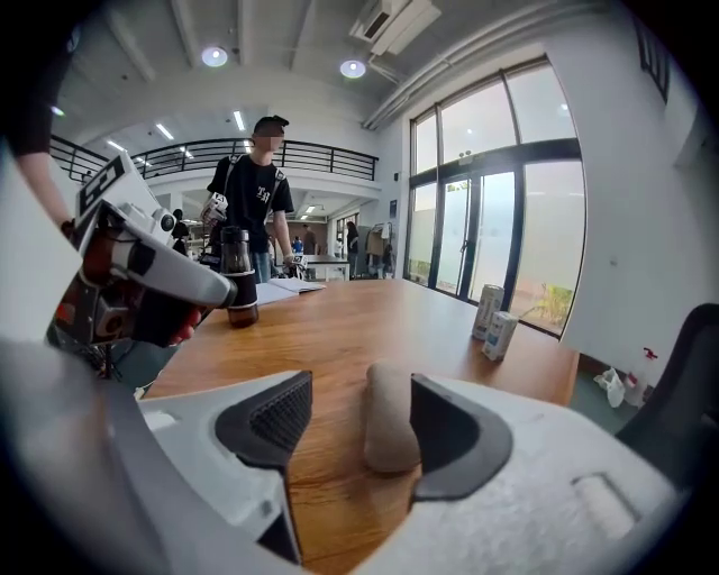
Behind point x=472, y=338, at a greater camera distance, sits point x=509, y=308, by 173.4 cm.
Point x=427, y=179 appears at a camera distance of 328.5 cm.
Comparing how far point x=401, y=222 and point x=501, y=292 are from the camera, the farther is point x=401, y=222.
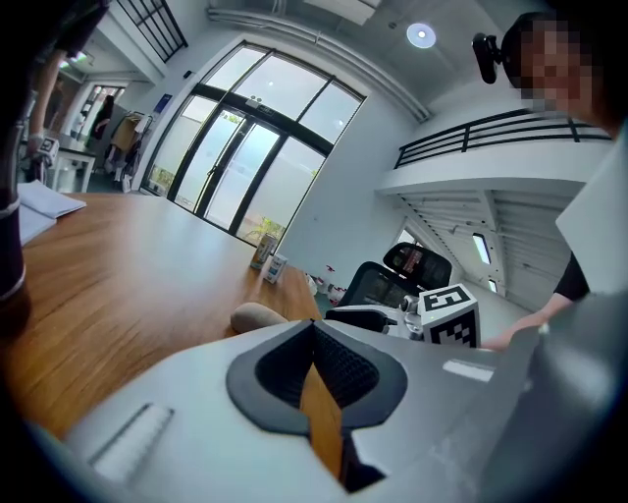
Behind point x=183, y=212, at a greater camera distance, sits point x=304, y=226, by 210.7 cm.
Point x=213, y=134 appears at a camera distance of 223.1 cm.
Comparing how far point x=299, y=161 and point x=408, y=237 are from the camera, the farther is point x=408, y=237.
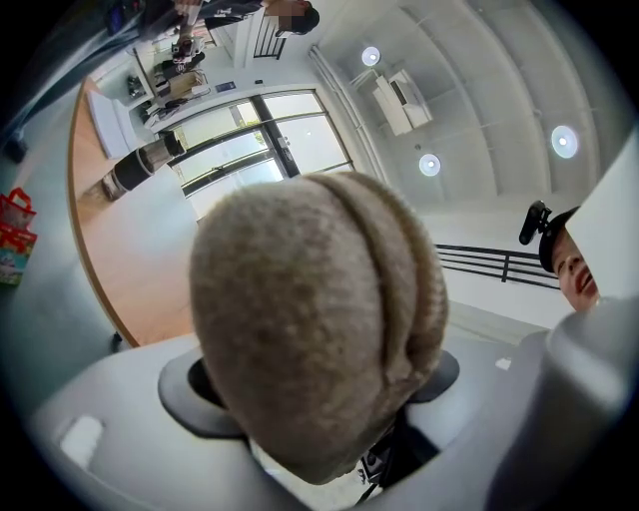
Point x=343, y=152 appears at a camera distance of 384.6 cm.
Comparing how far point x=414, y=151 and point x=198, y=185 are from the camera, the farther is point x=414, y=151.
